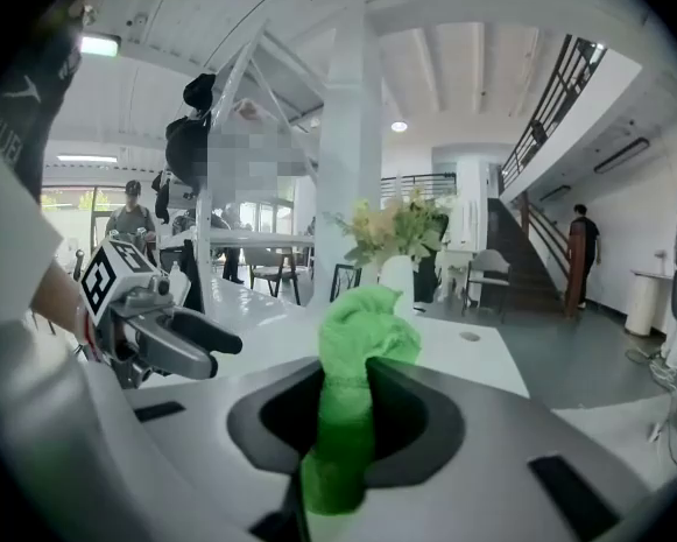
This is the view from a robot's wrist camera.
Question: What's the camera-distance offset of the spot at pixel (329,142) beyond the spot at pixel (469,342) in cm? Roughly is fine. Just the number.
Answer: 33

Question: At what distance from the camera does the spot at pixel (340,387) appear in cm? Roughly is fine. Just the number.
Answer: 8

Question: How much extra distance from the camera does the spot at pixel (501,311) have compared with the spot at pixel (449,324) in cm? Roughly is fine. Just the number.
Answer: 121

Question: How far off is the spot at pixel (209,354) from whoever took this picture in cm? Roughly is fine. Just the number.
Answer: 13

